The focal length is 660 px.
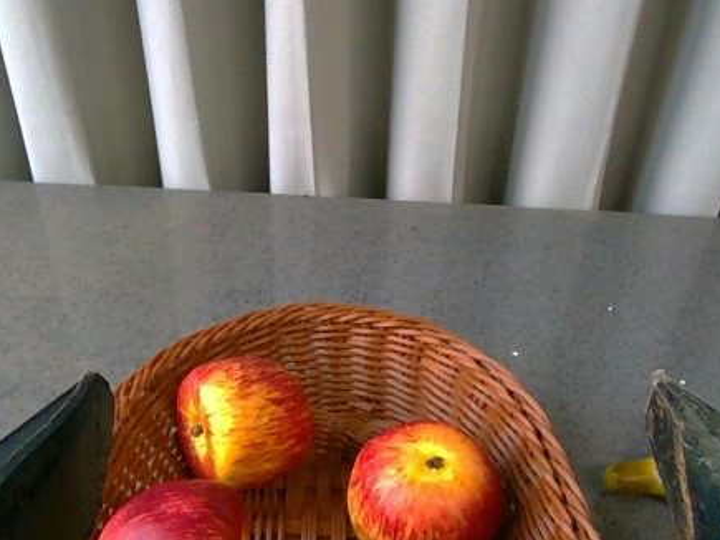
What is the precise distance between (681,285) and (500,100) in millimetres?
242

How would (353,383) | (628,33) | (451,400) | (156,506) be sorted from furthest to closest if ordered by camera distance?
(628,33) > (353,383) > (451,400) > (156,506)

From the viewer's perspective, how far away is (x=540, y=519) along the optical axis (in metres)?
0.298

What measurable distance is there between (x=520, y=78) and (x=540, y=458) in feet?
1.472

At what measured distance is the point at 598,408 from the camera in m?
0.447

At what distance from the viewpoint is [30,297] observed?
0.524 meters

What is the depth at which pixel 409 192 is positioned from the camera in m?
0.690

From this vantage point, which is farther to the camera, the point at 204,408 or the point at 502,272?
the point at 502,272

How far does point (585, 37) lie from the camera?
1.932 feet

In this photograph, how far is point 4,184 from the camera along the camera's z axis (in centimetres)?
69.3

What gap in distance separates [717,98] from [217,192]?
487 mm

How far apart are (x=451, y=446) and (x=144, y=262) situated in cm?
36.7

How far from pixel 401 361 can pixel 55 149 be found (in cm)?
47.7

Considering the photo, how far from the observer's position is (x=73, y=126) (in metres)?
0.648

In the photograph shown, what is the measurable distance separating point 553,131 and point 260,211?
0.967ft

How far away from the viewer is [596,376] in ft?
1.552

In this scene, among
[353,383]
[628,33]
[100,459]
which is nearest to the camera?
[100,459]

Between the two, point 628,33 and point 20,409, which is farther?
point 628,33

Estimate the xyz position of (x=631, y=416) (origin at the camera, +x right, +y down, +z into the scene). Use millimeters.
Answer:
(175, 95, 442)

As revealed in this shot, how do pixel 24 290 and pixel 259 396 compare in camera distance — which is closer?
pixel 259 396

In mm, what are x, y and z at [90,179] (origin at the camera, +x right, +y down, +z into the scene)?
(-290, -97, 690)

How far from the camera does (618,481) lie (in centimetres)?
37.8

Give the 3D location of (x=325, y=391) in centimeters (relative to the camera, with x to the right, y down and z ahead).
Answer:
(-2.2, 7.5, 40.9)
